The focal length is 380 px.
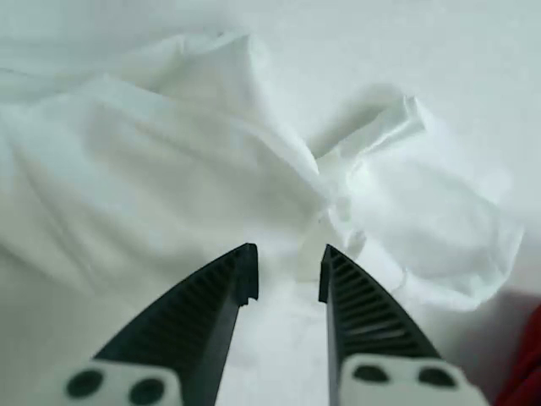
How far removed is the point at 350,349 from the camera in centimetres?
8.4

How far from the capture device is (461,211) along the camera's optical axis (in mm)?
206

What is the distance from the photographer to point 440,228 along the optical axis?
20.3 cm

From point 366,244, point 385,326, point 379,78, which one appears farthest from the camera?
point 379,78

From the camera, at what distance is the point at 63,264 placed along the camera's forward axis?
17.0cm

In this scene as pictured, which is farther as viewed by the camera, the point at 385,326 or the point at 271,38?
the point at 271,38

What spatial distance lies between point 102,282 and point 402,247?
0.483 ft

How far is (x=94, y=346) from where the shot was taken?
17.8 centimetres

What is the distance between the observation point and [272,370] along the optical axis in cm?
18.7

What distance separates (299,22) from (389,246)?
0.415ft

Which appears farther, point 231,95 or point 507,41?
point 507,41

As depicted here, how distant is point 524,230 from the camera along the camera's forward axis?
20.9cm

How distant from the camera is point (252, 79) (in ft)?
0.55

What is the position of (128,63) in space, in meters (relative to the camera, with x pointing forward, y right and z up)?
(0.188, -0.073, 0.069)

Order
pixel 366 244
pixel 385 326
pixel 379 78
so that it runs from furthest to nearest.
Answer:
1. pixel 379 78
2. pixel 366 244
3. pixel 385 326

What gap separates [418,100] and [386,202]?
5.9 centimetres

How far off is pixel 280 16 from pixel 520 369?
21.2 cm

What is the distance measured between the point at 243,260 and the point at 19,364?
0.13m

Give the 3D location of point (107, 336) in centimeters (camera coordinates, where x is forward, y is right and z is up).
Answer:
(17.9, -8.0, -6.2)

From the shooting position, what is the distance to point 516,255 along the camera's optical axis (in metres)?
0.21

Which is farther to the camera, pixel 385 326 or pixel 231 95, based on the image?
pixel 231 95

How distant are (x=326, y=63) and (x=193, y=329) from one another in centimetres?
15.8

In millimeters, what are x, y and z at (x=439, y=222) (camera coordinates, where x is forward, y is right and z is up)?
(204, 85, -10)
